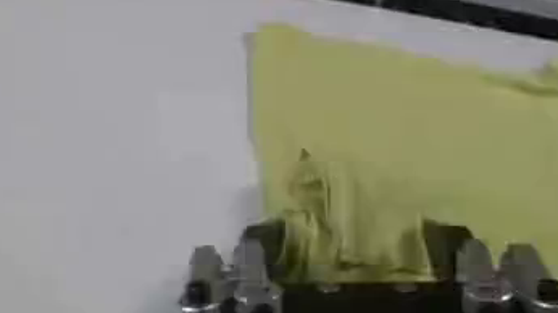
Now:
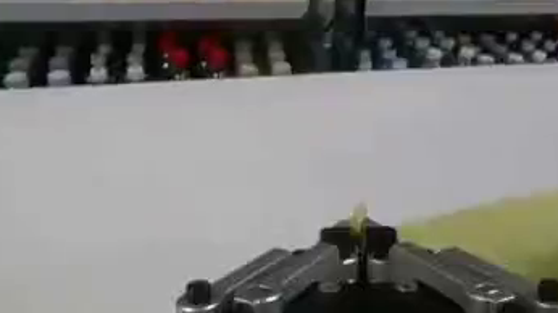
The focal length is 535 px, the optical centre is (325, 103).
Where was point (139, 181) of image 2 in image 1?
[144, 35]
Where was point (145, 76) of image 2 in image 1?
hidden
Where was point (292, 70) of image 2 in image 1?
hidden
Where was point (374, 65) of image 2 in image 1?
hidden
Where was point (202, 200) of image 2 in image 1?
[197, 61]
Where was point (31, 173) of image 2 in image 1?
[47, 6]
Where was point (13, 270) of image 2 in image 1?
[1, 65]
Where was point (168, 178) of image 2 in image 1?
[172, 39]
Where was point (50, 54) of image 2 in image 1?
out of view
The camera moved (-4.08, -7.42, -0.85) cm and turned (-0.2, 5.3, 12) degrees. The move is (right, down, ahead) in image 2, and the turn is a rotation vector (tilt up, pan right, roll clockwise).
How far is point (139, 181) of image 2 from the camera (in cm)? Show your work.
Match in image 1: (144, 35)
Lens distortion: small
Corrected for the turn = (144, 35) rotated by (0.2, -5.3, -12) degrees = (76, 76)
Disparity in y = 76 - 181 = -105 px
Pixels from centre = 76 - 103 = -27 px
Depth = (focal length * move down - pixels from centre * move ahead) / disparity = (535 * (-7.42) - (-27) * (-0.85)) / (-105) = (-3969.7 - 22.95) / (-105) = -3992.65 / (-105) = 38.0 cm
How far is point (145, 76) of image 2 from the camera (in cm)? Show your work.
Match in image 1: hidden, so can't triangulate
Depth by eye ≈ 105.6 cm
